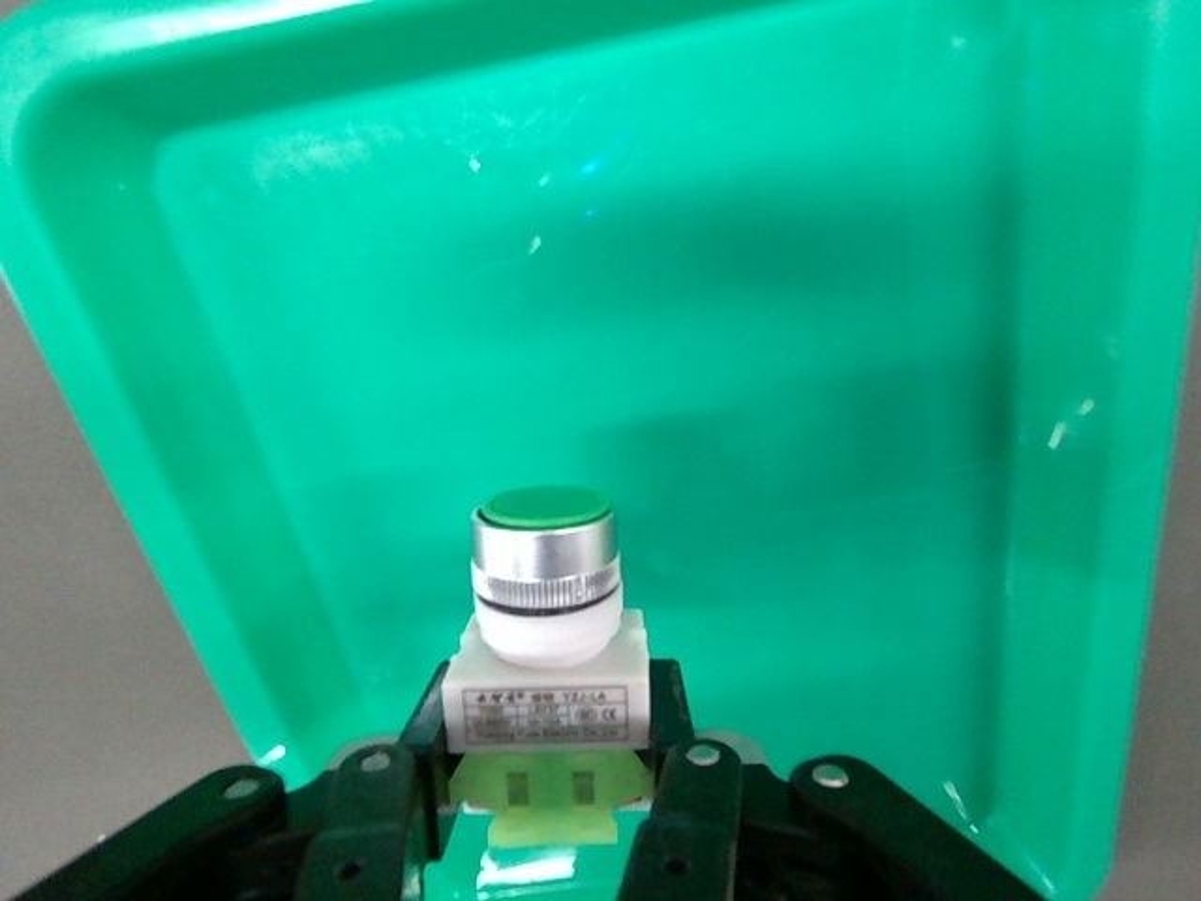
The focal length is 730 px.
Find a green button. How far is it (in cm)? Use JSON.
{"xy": [552, 505], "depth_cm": 14.1}
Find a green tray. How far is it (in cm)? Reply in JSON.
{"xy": [807, 276], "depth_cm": 19.2}
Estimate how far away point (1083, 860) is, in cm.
24.2
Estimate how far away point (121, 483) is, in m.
0.188
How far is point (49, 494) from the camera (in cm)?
21.9
